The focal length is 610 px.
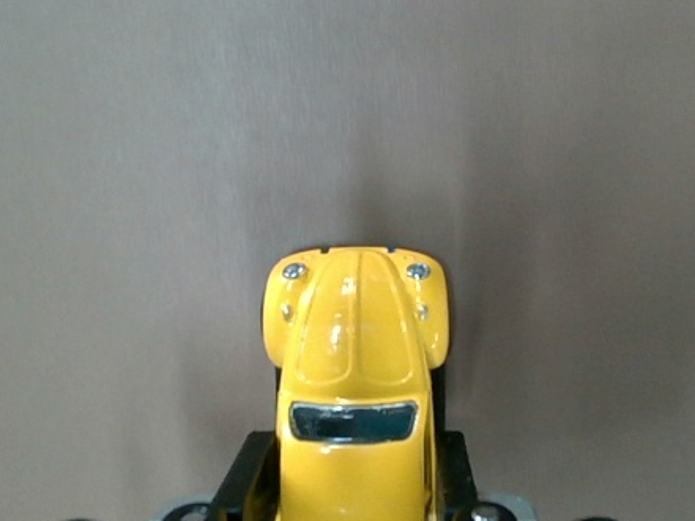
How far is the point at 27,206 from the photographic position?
0.566 feet

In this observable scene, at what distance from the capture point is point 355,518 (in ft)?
0.456

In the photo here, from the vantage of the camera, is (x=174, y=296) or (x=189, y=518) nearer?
(x=189, y=518)

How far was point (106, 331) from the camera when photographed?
176mm

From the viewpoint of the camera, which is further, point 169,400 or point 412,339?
point 169,400

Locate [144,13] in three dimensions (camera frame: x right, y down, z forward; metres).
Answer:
(-0.054, -0.066, 0.163)

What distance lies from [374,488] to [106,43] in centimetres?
13.2

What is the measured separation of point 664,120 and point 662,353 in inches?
2.54

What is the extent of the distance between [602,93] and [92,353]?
0.517ft

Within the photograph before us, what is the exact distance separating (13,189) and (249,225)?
65 mm

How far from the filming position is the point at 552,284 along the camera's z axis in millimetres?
165

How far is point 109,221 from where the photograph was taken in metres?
0.171

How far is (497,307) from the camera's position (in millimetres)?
167

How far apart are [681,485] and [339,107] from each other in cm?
14.4

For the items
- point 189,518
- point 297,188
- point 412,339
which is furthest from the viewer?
point 297,188

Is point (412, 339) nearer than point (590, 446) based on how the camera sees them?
Yes

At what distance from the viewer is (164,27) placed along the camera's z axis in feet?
0.534

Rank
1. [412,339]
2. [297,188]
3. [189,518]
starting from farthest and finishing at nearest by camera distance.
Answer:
[297,188], [412,339], [189,518]

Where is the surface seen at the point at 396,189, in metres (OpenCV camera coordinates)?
(0.013, -0.019, 0.164)

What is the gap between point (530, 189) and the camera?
162 mm

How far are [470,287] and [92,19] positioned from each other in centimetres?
12.4

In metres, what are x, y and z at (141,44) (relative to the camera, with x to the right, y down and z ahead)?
(-0.055, -0.058, 0.164)

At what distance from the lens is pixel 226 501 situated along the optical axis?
0.425 ft
